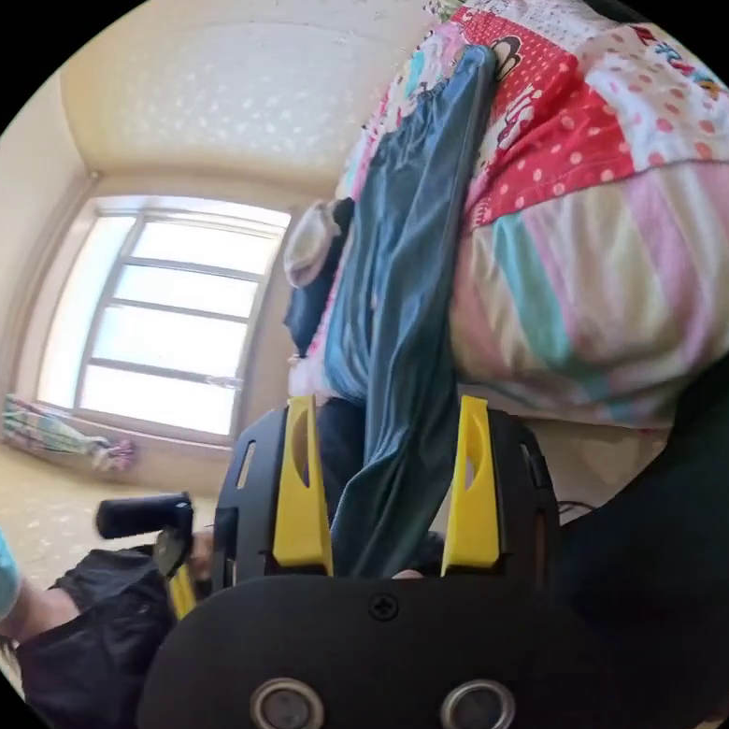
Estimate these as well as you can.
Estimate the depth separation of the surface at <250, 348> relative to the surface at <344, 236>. Around 0.97 metres
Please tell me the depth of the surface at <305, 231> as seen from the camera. Around 0.84 metres
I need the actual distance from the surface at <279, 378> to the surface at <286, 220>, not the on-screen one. Around 1.34 metres
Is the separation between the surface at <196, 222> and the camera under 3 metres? Yes
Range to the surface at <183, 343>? Around 1.79 metres
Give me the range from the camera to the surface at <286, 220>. Around 2.02 metres
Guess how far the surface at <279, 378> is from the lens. Around 1.84 metres
